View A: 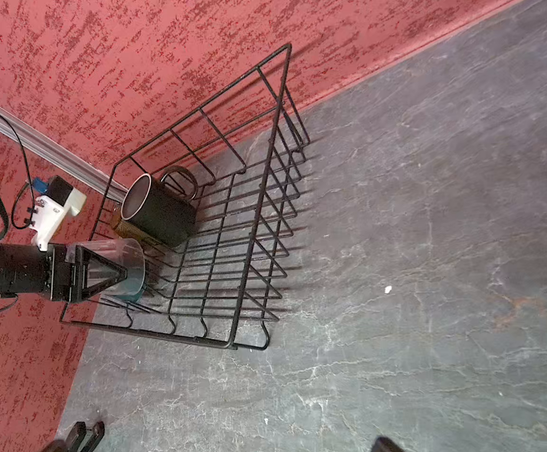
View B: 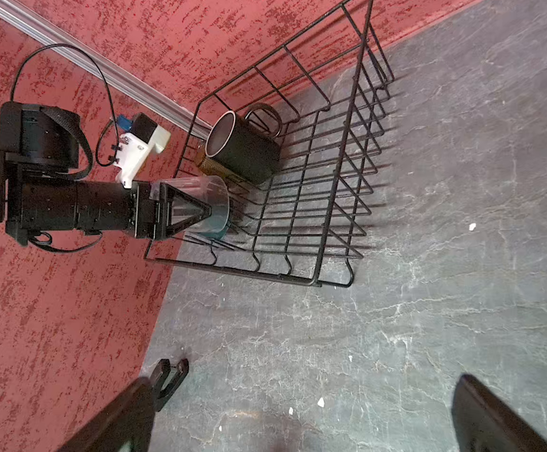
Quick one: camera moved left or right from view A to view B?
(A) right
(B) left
B
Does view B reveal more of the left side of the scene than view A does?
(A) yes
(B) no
A
